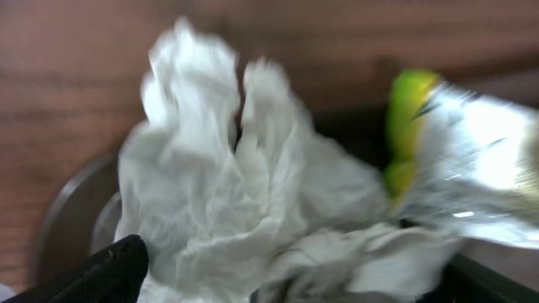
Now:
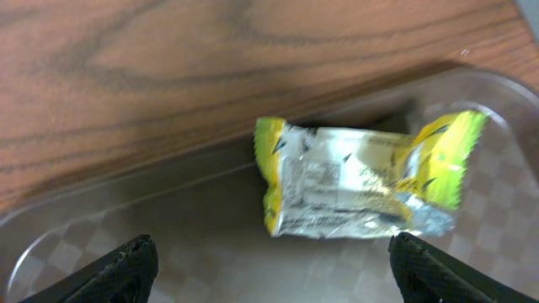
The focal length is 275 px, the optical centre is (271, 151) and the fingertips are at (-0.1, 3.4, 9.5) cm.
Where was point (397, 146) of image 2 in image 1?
out of view
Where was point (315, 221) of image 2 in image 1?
[447, 211]
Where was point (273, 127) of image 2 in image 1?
[421, 84]
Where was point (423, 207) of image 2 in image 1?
out of view
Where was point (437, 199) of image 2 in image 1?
out of view
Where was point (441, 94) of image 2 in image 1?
out of view
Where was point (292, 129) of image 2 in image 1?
[448, 89]
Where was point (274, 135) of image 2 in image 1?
[422, 95]
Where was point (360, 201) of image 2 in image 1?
[506, 196]
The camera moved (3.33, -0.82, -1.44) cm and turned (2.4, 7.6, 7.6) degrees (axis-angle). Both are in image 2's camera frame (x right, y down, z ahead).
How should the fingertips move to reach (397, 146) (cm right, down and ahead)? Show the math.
In image 1: out of view, so can't triangulate
Estimated depth ≈ 13.8 cm
Right of the camera = (x - centre x) × depth / focal length = (397 - 271) × 13.8 / 275 = 6.3 cm
Down from the camera = (y - centre y) × depth / focal length = (146 - 151) × 13.8 / 275 = -0.3 cm
Offset = (right, down, depth) - fingertips = (6.3, -0.3, 13.8) - (-0.1, 3.4, 9.5) = (6.4, -3.7, 4.3) cm
Between the fingers? no
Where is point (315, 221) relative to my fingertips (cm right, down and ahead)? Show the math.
In image 1: (447, 211)
Lens distortion: small
With the camera's turn undone = (447, 211) rotated by (-2.4, -7.6, -7.6) degrees = (407, 198)
Disparity in x = 407 - 315 = 92 px
Pixels from centre = 407 - 271 = 136 px
Depth = (focal length × move right - pixels from centre × move ahead) / disparity = (275 × 3.33 - 136 × (-1.44)) / 92 = (915.75 - (-195.84)) / 92 = 1111.59 / 92 = 12.1 cm
Right of the camera = (x - centre x) × depth / focal length = (315 - 271) × 12.1 / 275 = 1.9 cm
Down from the camera = (y - centre y) × depth / focal length = (221 - 151) × 12.1 / 275 = 3.1 cm
Offset = (right, down, depth) - fingertips = (1.9, 3.1, 12.1) - (-0.1, 3.4, 9.5) = (2.0, -0.3, 2.6) cm
Between the fingers? no
